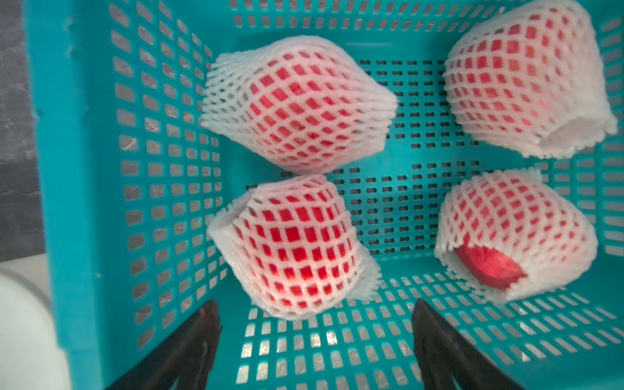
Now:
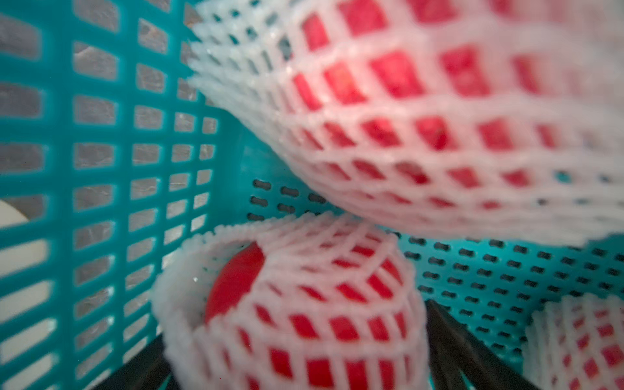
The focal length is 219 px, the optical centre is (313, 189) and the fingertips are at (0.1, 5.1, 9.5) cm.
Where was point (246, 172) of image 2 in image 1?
[239, 183]
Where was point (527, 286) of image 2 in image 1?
[431, 197]
